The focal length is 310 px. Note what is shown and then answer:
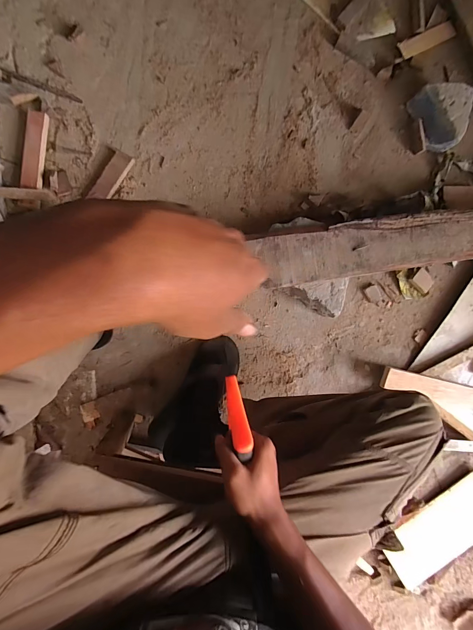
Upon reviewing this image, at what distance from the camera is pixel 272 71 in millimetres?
719

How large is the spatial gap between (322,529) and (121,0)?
1.075 m

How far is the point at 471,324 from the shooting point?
79.3 cm

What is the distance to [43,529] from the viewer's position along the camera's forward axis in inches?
8.21

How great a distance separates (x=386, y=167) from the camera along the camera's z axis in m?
0.759

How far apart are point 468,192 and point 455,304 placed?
288 millimetres

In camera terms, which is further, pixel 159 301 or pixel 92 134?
pixel 92 134

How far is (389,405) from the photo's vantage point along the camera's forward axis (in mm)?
535

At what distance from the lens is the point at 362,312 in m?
0.766

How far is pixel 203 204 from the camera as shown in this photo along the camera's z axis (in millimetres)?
702

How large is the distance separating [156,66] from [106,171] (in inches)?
10.48

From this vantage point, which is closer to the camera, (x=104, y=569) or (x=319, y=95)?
(x=104, y=569)

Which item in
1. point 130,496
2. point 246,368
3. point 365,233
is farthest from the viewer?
point 246,368

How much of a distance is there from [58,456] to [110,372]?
8.03 inches

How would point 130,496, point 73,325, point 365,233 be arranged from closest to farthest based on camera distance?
point 73,325 < point 130,496 < point 365,233

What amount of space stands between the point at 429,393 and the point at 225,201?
674 mm

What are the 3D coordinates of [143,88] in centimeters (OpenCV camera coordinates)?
(-20.6, -50.0, 68.0)

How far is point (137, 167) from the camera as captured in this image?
2.233ft

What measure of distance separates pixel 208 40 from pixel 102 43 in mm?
230

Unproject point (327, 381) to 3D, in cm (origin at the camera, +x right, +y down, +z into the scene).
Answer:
(22.4, 16.4, 75.9)

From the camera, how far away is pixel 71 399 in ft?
2.200

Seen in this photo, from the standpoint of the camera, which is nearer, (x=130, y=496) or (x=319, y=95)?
(x=130, y=496)

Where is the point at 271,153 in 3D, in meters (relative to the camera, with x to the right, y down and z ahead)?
(0.081, -0.378, 0.723)
